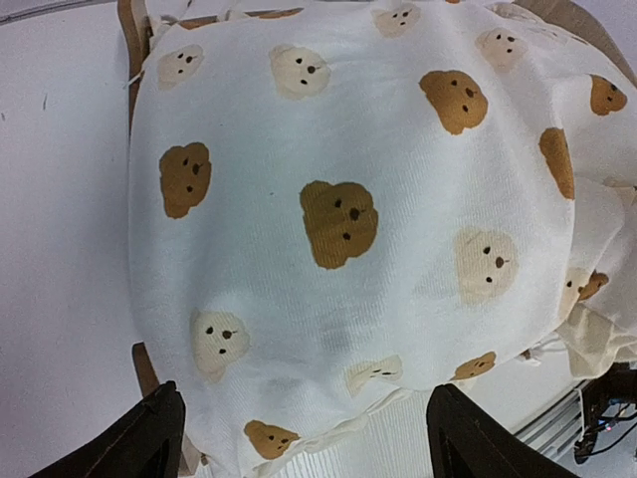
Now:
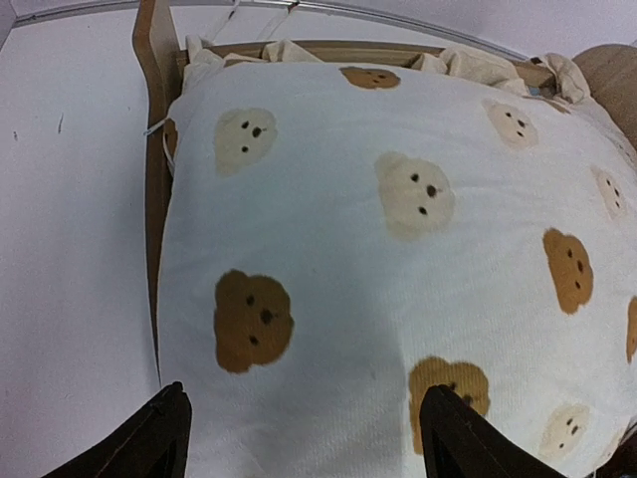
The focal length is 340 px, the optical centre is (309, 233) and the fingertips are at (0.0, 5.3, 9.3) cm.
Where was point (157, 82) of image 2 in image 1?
[136, 44]
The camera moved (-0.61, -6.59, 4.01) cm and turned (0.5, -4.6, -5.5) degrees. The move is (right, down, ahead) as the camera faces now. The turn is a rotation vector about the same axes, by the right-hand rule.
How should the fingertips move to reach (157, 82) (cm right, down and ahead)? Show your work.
Match in image 1: (136, 44)
Lens distortion: too large to triangulate
Depth ≈ 20.1 cm
Right of the camera ≈ -10.4 cm
Down from the camera ≈ -10.3 cm
Offset = (right, down, depth) − fingertips = (-10.4, -10.3, 20.1) − (0.0, 5.3, 9.3) = (-10.4, -15.6, 10.8) cm
Between the fingers? no
